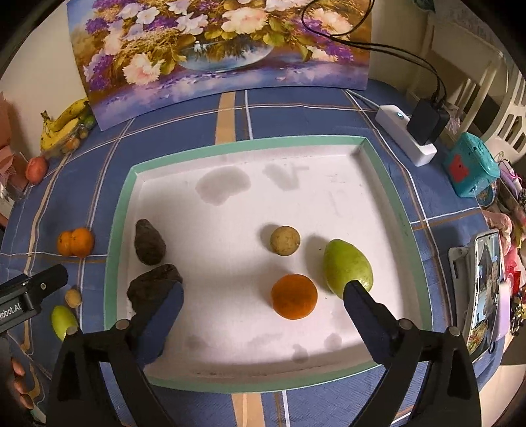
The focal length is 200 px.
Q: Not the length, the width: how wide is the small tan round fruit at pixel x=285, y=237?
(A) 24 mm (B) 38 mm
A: A
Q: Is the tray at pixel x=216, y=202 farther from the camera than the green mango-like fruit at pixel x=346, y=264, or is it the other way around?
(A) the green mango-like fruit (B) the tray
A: B
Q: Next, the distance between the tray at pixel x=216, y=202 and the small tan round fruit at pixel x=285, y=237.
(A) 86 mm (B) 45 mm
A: A
